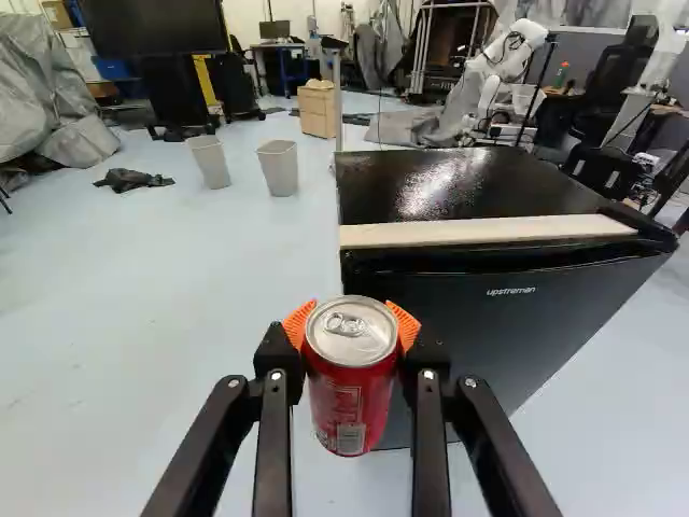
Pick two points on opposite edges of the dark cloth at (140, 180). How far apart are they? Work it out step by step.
True size ≈ 74.5 cm
Endpoints: (97, 180), (173, 180)
Size in the image = 173 − 97 = 76 px
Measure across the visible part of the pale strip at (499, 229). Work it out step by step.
True size ≈ 42.5 cm
Endpoints: (340, 237), (624, 224)
Size in the image = √((624 − 340)² + (237 − 224)²) = 284 px
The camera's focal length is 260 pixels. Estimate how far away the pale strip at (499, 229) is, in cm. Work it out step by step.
Depth = focal length × true size / size in the image = 260 × 42.5 / 284 = 38.9 cm
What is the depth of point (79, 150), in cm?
274.6
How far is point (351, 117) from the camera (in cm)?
443.1
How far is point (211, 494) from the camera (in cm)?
9.3
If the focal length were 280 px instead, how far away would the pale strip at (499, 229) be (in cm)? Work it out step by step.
Depth = focal length × true size / size in the image = 280 × 42.5 / 284 = 41.9 cm
